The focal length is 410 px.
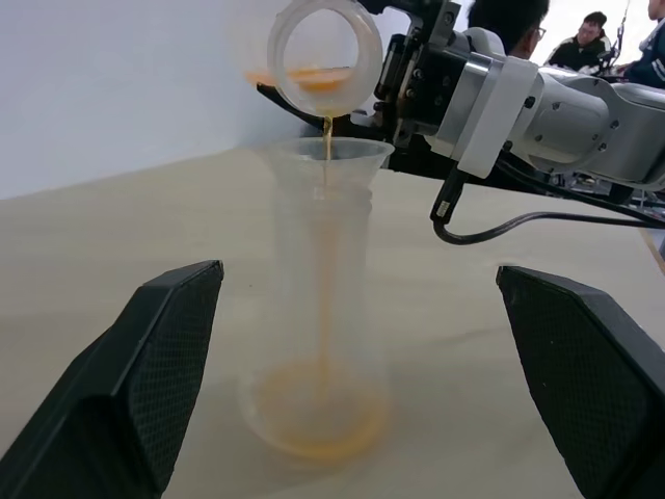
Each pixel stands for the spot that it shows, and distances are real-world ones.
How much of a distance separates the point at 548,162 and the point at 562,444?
0.201 metres

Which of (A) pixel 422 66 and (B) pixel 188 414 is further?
(A) pixel 422 66

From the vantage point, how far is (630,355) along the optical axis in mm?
61

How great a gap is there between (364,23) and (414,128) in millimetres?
59

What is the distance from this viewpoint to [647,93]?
0.727 feet

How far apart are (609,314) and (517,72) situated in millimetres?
153

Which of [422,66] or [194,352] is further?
[422,66]

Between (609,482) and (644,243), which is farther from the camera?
(644,243)

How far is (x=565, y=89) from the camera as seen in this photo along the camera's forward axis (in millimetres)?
214

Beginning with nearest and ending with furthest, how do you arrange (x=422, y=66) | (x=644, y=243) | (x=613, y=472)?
1. (x=613, y=472)
2. (x=422, y=66)
3. (x=644, y=243)

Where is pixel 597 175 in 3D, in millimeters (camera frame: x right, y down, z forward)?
(155, -44, 236)

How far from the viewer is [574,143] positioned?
22.3cm

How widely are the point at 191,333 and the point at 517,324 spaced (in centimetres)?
7.1

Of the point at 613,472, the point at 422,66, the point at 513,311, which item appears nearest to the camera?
the point at 613,472

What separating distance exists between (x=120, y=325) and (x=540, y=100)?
0.218m

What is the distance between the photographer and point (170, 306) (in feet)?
0.229

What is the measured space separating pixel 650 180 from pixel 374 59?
0.565 feet

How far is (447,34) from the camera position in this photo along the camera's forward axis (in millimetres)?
200

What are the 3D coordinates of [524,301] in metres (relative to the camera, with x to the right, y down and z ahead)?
(0.043, 0.012, 0.091)

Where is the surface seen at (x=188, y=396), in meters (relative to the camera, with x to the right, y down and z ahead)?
(-0.027, 0.028, 0.076)

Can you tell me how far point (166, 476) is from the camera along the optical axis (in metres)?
0.070

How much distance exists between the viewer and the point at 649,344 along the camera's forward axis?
0.063m

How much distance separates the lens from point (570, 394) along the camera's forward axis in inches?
2.81
